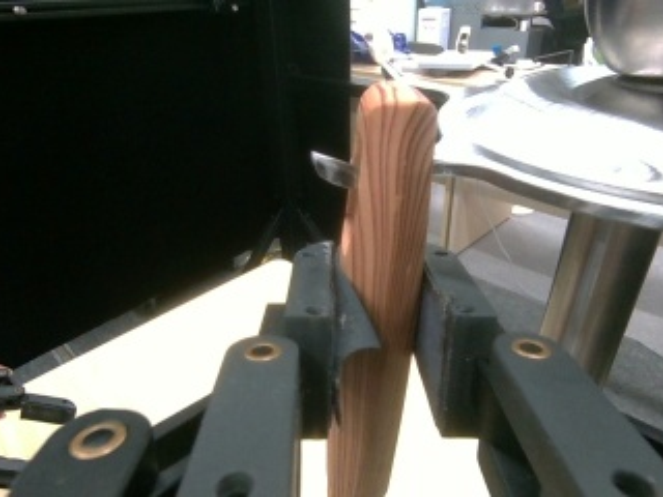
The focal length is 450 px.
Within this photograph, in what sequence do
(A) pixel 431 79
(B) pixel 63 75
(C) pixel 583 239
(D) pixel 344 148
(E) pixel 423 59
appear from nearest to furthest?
(C) pixel 583 239 → (B) pixel 63 75 → (D) pixel 344 148 → (A) pixel 431 79 → (E) pixel 423 59

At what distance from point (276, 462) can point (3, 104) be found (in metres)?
1.402

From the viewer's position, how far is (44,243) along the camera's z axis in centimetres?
130.1

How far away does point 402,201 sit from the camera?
8.3 cm

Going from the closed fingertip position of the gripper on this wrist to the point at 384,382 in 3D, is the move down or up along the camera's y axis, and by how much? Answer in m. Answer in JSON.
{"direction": "down", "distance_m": 0.020}

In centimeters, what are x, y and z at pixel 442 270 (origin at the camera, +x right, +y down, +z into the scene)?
(2.2, 0.4, 9.1)

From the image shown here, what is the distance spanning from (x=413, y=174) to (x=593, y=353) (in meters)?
0.072

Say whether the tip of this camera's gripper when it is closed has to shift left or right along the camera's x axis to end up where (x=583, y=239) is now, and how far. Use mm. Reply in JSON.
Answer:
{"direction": "right", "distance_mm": 49}

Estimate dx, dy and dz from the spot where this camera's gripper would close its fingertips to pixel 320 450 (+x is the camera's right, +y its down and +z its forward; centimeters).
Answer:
(-2.0, 20.3, 35.6)

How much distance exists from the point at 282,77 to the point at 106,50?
57.5 cm

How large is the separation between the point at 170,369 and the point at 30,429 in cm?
15.9

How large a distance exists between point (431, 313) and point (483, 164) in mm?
29

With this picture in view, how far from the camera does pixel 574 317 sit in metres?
0.110

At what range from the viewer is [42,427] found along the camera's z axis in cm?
49.5

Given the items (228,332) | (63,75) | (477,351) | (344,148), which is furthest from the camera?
(344,148)

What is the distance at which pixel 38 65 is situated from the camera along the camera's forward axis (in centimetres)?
114.6

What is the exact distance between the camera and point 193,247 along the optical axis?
66.57 inches

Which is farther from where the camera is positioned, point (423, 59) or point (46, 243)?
point (423, 59)

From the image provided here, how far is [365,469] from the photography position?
106 mm

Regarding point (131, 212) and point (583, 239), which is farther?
point (131, 212)

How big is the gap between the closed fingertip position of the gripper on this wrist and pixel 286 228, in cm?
183.5

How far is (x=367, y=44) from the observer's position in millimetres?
2174

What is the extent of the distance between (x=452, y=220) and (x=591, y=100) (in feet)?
6.616

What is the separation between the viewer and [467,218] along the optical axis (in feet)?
6.747

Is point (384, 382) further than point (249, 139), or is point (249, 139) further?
point (249, 139)

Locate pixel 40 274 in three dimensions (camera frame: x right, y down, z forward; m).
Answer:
(-0.864, 0.077, 1.323)

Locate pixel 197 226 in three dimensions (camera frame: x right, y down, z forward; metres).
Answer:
(-0.495, -0.081, 1.668)
